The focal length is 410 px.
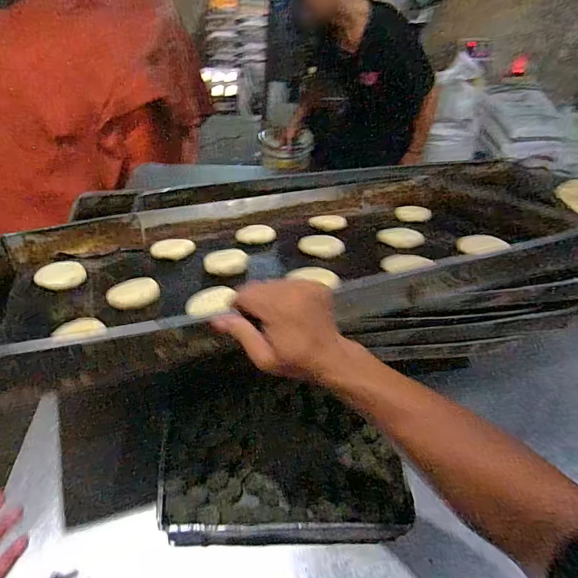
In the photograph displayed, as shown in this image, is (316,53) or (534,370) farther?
(316,53)

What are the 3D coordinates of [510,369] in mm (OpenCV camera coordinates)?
(411, 150, 823)

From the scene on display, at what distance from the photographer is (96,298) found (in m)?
0.559

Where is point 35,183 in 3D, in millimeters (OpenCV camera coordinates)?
(-1115, -463, 1692)

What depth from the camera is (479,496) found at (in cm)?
38.1

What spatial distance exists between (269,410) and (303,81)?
2.040 m

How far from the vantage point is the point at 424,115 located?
162.4 cm

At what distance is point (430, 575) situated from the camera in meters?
0.602

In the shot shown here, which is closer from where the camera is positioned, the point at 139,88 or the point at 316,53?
the point at 139,88

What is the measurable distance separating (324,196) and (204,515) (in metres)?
0.584

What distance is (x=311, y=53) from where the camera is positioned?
2.093 metres

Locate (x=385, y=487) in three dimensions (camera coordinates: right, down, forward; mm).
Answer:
(137, 290, 629)

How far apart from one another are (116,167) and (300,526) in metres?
1.627

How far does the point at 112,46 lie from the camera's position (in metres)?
1.621

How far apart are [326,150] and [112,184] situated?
1135 mm

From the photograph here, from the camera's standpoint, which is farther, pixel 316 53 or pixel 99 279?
pixel 316 53

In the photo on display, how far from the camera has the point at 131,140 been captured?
1680mm

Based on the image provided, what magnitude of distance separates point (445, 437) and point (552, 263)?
0.419 meters

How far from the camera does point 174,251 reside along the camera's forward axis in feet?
2.072

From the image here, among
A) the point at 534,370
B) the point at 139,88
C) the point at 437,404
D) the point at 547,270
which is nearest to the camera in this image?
the point at 437,404

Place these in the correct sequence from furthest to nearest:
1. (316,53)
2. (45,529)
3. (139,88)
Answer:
(316,53)
(139,88)
(45,529)

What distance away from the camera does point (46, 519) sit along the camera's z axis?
582 mm

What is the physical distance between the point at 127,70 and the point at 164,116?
25.5 centimetres
